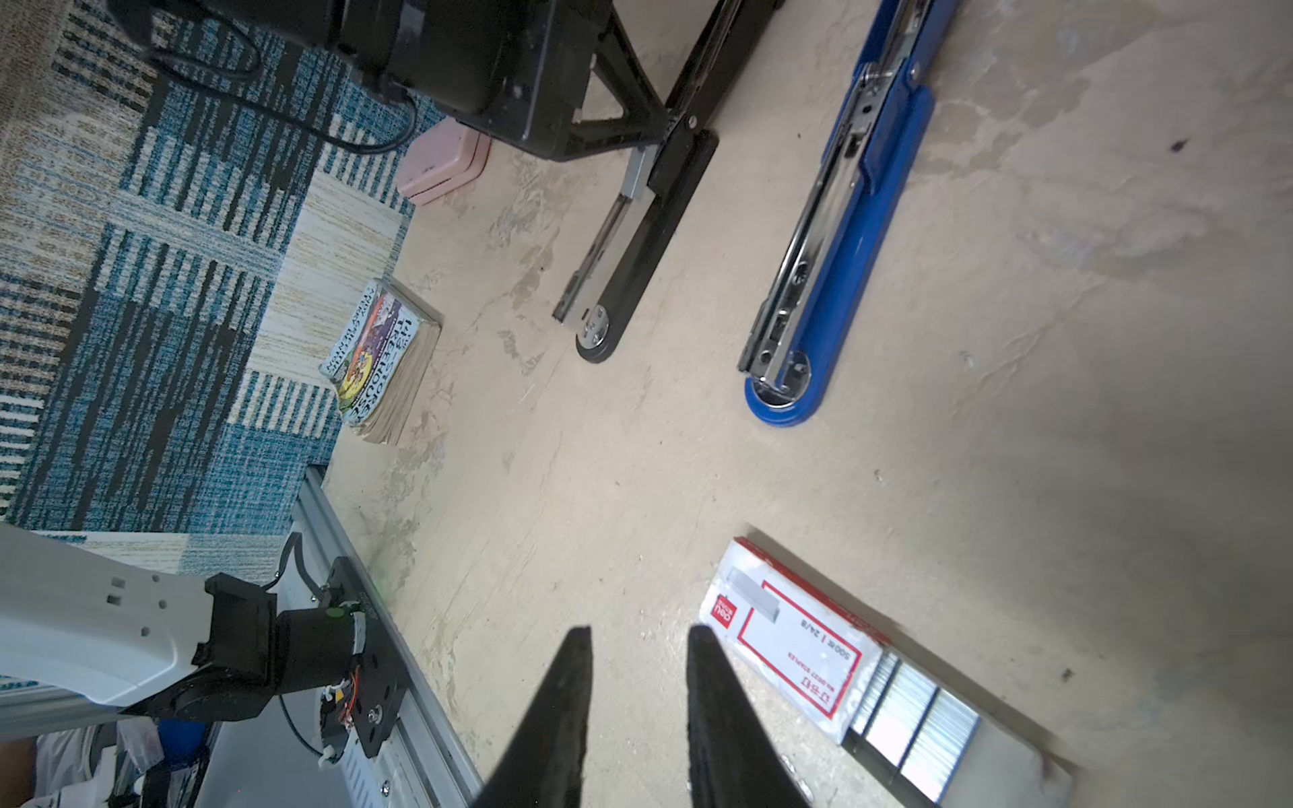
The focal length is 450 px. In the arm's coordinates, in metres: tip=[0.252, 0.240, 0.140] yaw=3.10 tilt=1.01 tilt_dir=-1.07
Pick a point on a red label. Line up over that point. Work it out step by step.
Red label: pixel (724, 610)
Spot straight below the gripper: (819, 618)
Error right in the picture ≈ -0.041 m
Error up in the picture ≈ 0.001 m
Picture right, in the arm's axes = (cos(yaw), sin(yaw)) = (cos(3.10), sin(3.10)) = (-0.999, 0.042)
Picture up, in the arm's axes = (-sin(yaw), cos(yaw)) = (-0.042, -0.999)
Move = error right × picture right + error up × picture up = -0.041 × (-0.999, 0.042) + 0.001 × (-0.042, -0.999) = (0.041, -0.003) m
Target = tip + move = (0.252, 0.240) + (0.041, -0.003) = (0.293, 0.237) m
Distance to move = √(0.041² + (-0.003)²) = 0.041 m
Lined up already (within 0.02 m)? 0.041 ≥ 0.02, so no
